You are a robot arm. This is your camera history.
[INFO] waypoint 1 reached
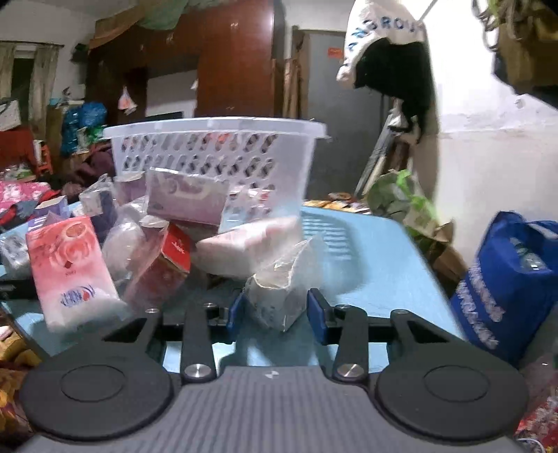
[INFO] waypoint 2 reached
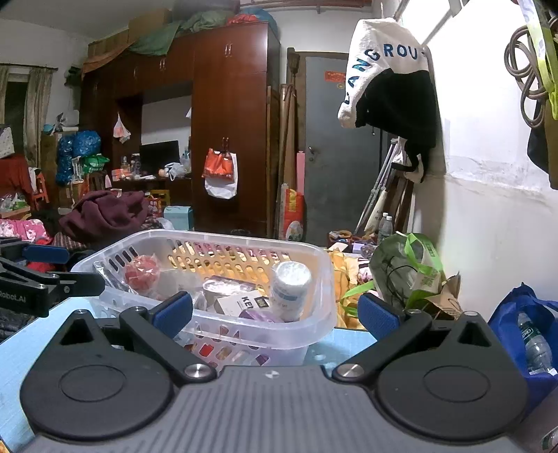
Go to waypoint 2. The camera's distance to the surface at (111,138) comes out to 2.530 m.
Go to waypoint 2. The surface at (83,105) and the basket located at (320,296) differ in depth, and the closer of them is the basket located at (320,296).
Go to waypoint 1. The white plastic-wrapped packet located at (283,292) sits 0.122 m from the camera.
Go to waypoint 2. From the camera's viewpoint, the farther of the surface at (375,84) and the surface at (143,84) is the surface at (143,84).
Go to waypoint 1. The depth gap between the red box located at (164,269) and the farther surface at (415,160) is 1.141 m.
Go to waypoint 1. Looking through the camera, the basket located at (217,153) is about 0.251 m away.
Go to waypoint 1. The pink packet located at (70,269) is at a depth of 0.117 m.
